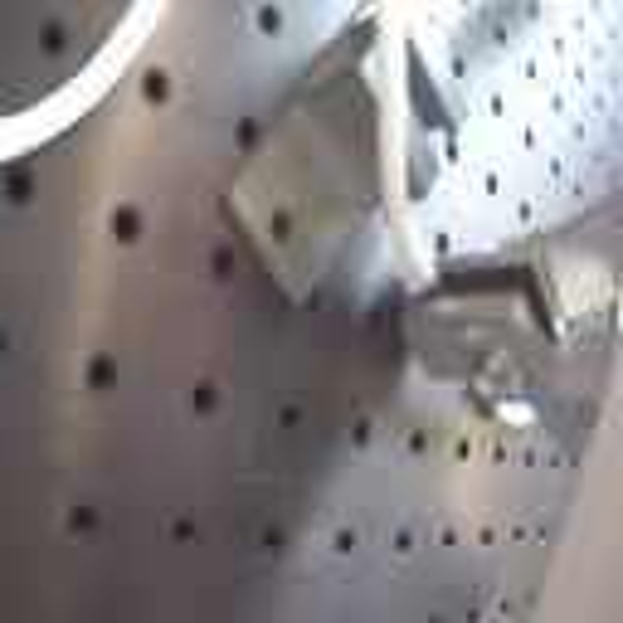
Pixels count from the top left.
sensor-to-spot at column 153, row 547 distance (centimeters) ... 10.8
the spot at column 177, row 513 depth (centimeters) ... 11.2
distance the spot at column 153, row 547 to the spot at column 557, row 479 (centimeters) ... 18.9
